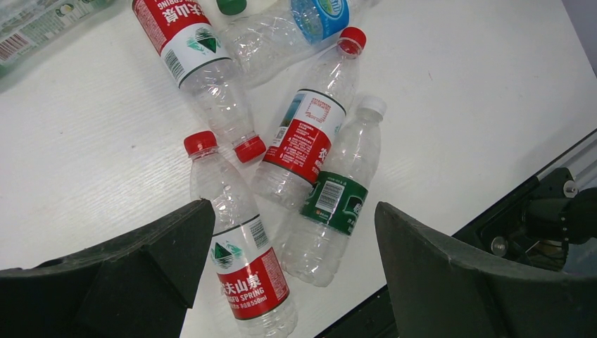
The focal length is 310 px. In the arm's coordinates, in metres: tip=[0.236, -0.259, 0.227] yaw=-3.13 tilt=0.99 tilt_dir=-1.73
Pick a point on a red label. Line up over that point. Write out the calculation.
Red label: pixel (255, 290)
Where the gripper would land: (257, 200)
Gap right in the picture: about -0.003 m
Gap up in the picture: about -0.087 m
Picture right, in the arm's axes = (cos(yaw), sin(yaw)) = (cos(-3.13), sin(-3.13)) = (-1.000, -0.012)
Picture up, in the arm's axes = (-sin(yaw), cos(yaw)) = (0.012, -1.000)
Move = gap right * picture right + gap up * picture up = -0.003 * (-1.000, -0.012) + (-0.087) * (0.012, -1.000) = (0.002, 0.087) m
Goal = tip + move = (0.236, -0.259) + (0.002, 0.087) = (0.238, -0.172) m
Length of the move = sqrt(0.002^2 + 0.087^2) = 0.087 m
Already lined up (within 0.02 m)? 0.087 >= 0.02, so no
